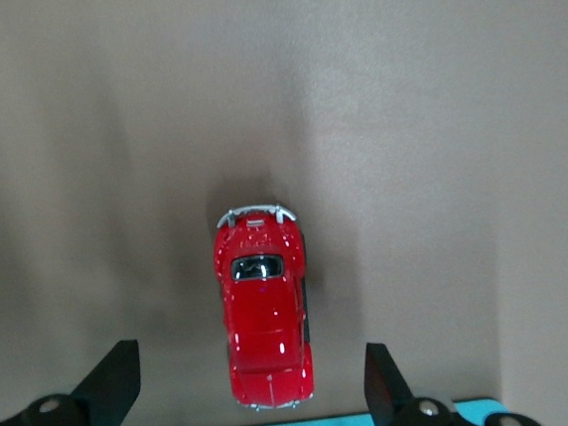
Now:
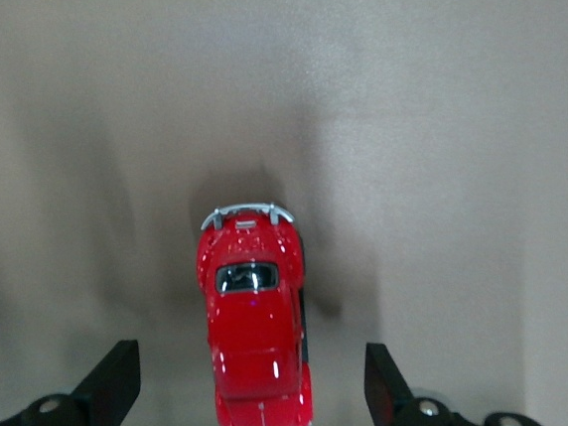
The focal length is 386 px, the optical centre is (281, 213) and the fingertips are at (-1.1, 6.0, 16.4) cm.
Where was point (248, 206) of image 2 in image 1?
[257, 207]
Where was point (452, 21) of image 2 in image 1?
[431, 48]
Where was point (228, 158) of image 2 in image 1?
[239, 165]
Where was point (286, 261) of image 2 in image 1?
[290, 254]
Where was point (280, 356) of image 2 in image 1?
[285, 336]
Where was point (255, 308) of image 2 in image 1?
[264, 293]
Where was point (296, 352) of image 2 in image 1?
[299, 331]
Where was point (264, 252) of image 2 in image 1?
[271, 247]
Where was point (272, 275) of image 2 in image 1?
[278, 266]
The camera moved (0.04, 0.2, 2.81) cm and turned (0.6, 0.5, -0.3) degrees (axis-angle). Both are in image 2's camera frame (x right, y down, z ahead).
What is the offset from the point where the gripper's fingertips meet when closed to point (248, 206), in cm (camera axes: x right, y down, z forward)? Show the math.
In image 1: (257, 207)
Lens distortion: small
Corrected for the turn = (257, 207) rotated by (-0.6, -0.5, 0.3) degrees = (254, 211)
Shift in x = 254 - 248 = 6 px, too small to triangulate
Depth by eye ~ 16.5 cm
Right of the camera = (x - centre x) * depth / focal length = (248 - 281) * 16.5 / 386 = -1.4 cm
Down from the camera = (y - centre y) * depth / focal length = (206 - 213) * 16.5 / 386 = -0.3 cm
Offset = (right, down, depth) - fingertips = (-1.4, -0.3, 16.5) - (-1.1, 6.0, 16.4) = (-0.3, -6.3, 0.1) cm
Between the fingers? no
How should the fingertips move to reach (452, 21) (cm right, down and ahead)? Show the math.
In image 1: (431, 48)
Lens distortion: small
Corrected for the turn = (431, 48) rotated by (-0.6, -0.5, 0.3) degrees = (427, 54)
Shift in y = 54 - 21 = 33 px
Pixels from centre = 54 - 213 = -159 px
Depth = (focal length * move down - pixels from centre * move ahead) / shift = (386 * 0.2 - (-159) * 2.81) / 33 = (77.2 - (-446.79)) / 33 = 523.99 / 33 = 15.9 cm
Right of the camera = (x - centre x) * depth / focal length = (452 - 281) * 15.9 / 386 = 7.0 cm
Down from the camera = (y - centre y) * depth / focal length = (21 - 213) * 15.9 / 386 = -7.9 cm
Offset = (right, down, depth) - fingertips = (7.0, -7.9, 15.9) - (-1.1, 6.0, 16.4) = (8.1, -13.9, -0.5) cm
Between the fingers? no
